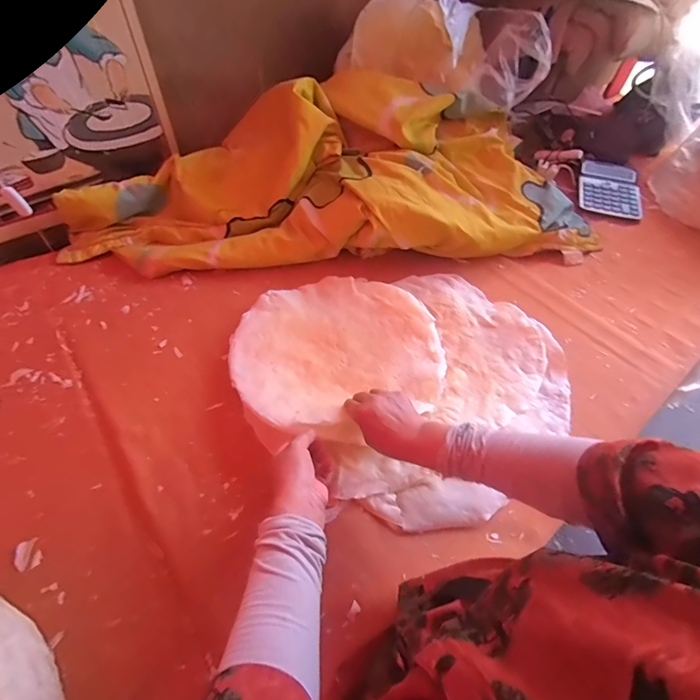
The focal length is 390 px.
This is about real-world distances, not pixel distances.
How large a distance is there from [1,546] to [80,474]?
11.1 cm

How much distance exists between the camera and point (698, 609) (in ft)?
0.598

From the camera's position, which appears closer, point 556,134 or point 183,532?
point 183,532

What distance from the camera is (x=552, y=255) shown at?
87.4 centimetres

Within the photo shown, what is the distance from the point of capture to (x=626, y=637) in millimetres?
190

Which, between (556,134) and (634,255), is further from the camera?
(556,134)

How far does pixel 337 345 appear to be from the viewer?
26.85 inches

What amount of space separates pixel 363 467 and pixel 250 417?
195 millimetres

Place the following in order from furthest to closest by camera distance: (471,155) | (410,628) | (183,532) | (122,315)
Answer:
(471,155) → (122,315) → (183,532) → (410,628)

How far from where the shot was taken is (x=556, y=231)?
2.856ft

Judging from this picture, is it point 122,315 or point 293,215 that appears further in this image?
point 293,215

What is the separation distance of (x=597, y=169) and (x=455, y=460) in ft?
3.325

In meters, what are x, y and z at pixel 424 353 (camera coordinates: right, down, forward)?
(0.128, 0.007, 0.668)

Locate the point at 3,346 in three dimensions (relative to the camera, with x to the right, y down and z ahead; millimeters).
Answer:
(-600, -6, 674)

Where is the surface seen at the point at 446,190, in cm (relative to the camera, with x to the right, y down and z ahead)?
(20.1, -33.2, 80.9)

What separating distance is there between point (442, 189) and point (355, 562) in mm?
701

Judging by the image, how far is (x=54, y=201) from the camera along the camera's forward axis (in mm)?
784

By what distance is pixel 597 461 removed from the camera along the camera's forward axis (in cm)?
34.7

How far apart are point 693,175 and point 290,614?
4.154 ft

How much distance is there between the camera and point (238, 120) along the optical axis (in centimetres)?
97.3

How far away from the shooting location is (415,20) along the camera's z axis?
2.716 ft

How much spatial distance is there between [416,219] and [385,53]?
462mm

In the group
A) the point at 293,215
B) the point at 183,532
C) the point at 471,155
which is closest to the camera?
the point at 183,532
